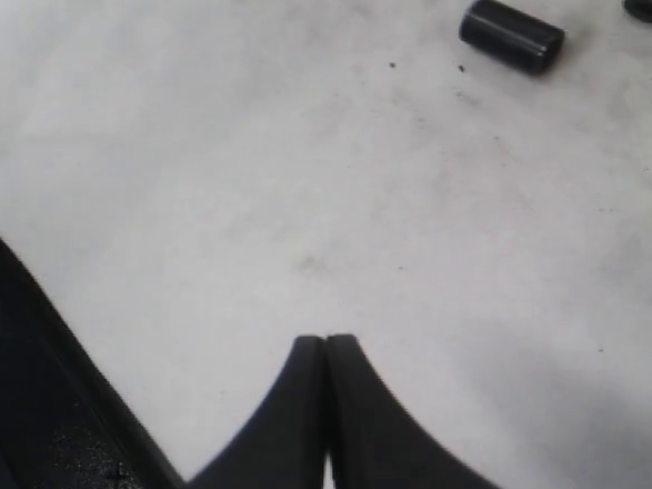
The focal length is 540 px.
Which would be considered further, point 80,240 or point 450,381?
point 80,240

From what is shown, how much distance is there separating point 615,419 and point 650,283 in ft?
0.146

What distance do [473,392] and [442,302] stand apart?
3.3 cm

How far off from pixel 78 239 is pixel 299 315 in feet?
0.452

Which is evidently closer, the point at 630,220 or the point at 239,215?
the point at 630,220

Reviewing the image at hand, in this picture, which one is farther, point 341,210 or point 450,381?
point 341,210

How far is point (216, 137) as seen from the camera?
0.253m

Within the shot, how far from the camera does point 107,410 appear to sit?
0.902 ft

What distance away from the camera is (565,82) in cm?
18.9

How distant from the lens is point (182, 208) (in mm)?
260

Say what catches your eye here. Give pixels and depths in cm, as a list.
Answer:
- sleeve (510, 33): 18.5 cm

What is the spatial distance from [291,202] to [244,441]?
0.163 metres

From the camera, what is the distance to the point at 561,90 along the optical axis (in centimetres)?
18.9

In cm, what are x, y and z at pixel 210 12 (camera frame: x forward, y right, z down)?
(25.8, -5.5, -11.1)

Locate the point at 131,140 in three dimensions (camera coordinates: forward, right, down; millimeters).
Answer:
(277, -99, -53)

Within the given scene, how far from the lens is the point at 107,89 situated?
0.938ft

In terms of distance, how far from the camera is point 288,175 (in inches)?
9.27

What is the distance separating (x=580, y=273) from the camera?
7.25 inches
